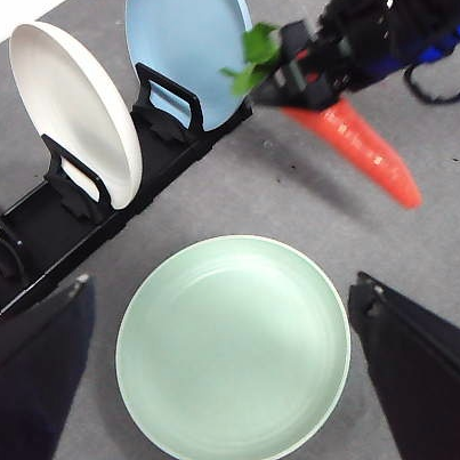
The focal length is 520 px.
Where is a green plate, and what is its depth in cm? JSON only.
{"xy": [234, 337], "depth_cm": 46.8}
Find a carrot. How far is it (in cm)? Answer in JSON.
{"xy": [338, 123], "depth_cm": 40.2}
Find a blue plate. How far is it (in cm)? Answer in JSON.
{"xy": [188, 19], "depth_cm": 58.7}
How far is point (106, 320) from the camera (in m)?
0.506
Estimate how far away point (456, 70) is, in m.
0.619
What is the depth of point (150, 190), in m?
0.574
